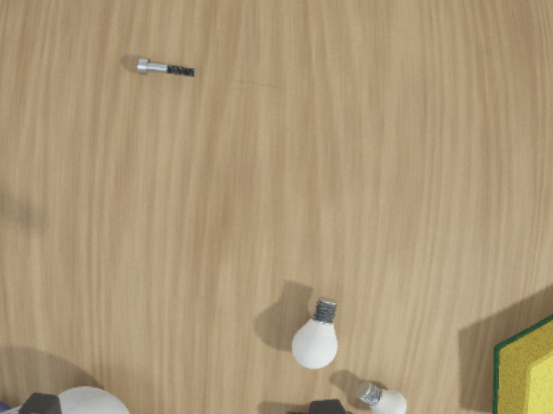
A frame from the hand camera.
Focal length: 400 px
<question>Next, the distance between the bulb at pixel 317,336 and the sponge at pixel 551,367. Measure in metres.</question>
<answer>0.166</answer>
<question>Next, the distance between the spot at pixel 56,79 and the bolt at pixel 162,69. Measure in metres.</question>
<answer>0.062</answer>
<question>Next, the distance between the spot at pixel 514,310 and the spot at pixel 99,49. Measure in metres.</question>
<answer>0.312</answer>
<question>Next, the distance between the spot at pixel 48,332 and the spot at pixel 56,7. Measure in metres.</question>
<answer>0.190</answer>
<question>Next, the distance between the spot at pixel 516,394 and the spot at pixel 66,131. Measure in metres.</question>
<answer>0.323</answer>
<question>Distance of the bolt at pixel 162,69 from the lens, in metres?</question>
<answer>0.191</answer>
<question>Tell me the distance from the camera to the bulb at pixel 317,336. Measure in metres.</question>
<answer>0.198</answer>
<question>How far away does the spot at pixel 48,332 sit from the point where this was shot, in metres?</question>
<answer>0.194</answer>
